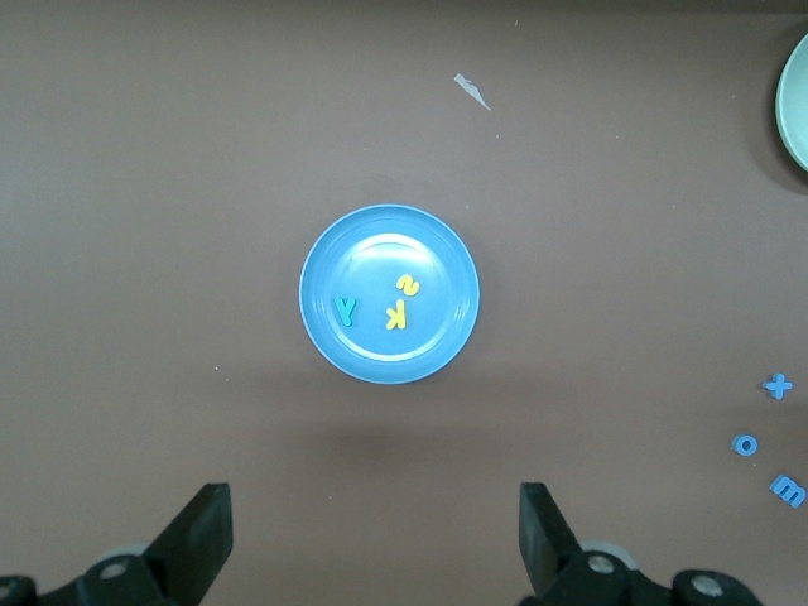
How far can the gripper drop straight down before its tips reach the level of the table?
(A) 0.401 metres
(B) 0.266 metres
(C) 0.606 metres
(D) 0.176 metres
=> A
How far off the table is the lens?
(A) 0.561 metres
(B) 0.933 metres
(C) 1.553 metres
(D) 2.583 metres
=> A
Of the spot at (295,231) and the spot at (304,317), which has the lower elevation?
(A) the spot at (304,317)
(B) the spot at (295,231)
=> B
